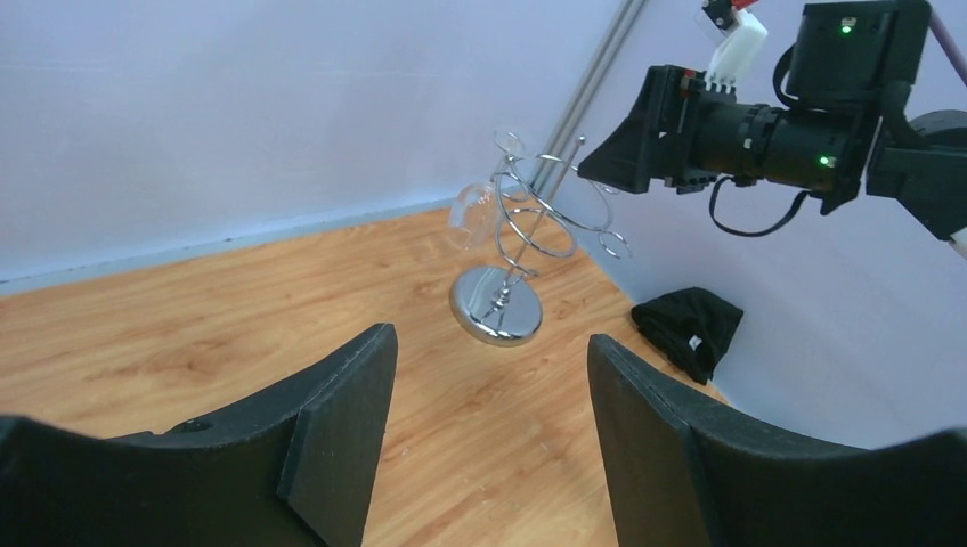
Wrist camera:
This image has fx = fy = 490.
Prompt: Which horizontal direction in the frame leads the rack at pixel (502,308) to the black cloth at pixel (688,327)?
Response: right

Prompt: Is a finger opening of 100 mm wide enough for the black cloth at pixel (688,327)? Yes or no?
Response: no

